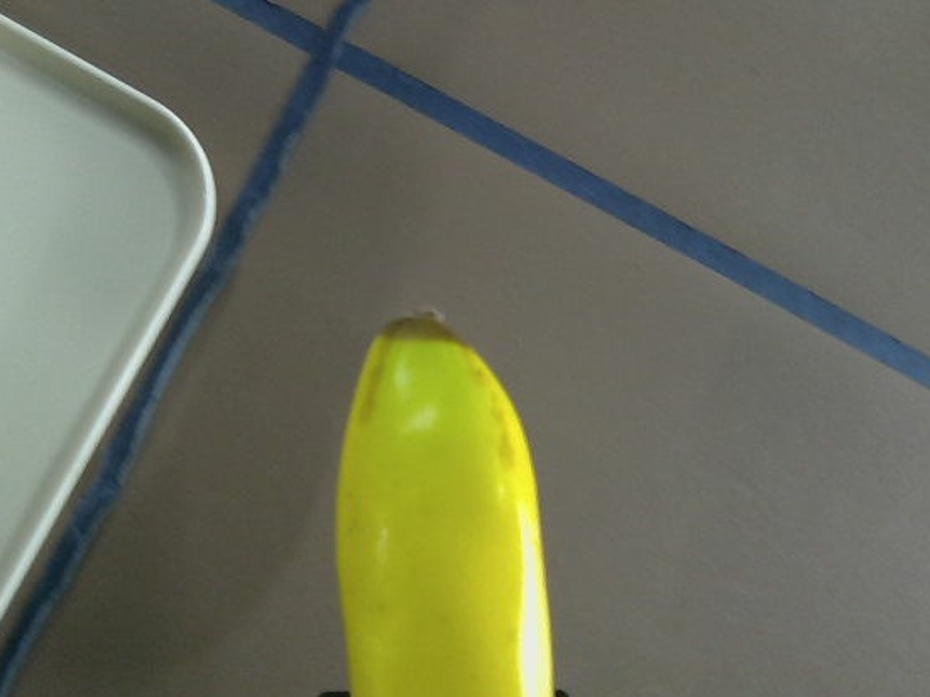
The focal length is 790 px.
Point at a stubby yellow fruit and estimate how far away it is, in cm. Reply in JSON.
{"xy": [440, 548], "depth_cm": 12.4}
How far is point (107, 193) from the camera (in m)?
0.260
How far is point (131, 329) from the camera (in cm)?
25.5
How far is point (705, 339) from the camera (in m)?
0.273
